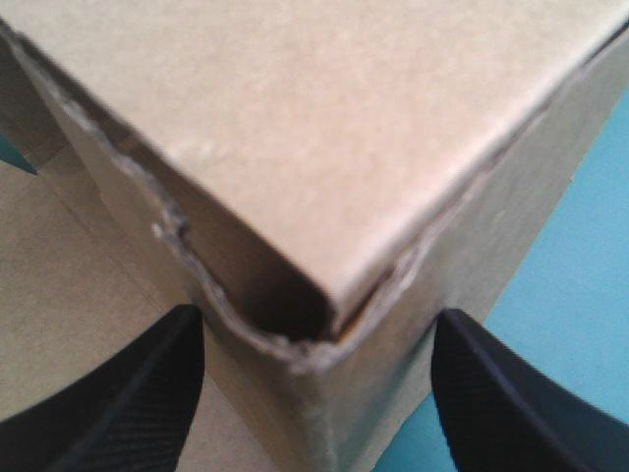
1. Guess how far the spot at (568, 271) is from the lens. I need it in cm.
24.7 cm.
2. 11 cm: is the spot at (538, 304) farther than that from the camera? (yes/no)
yes
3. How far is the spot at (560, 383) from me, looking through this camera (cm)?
Estimated at 22.4 cm.
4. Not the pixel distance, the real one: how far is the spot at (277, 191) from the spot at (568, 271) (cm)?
Estimated: 23.1 cm.
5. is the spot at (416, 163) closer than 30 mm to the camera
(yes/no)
no
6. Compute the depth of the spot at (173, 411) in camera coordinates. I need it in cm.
The depth is 10.0 cm.
